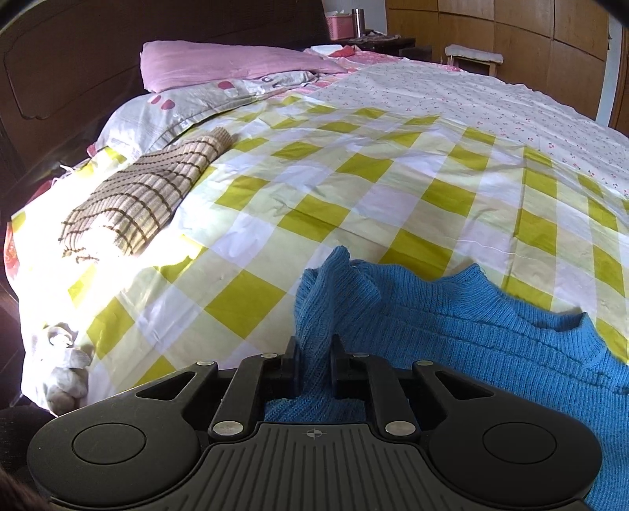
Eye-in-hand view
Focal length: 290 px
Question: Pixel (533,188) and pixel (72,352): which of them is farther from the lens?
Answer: pixel (533,188)

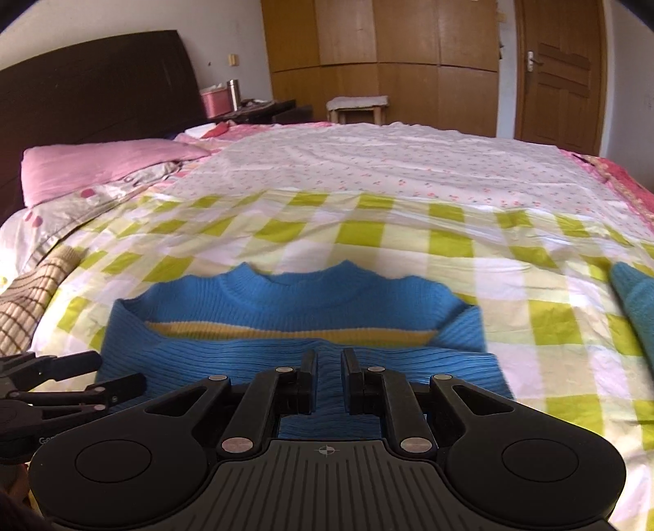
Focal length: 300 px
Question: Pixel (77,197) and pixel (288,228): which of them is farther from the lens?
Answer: pixel (77,197)

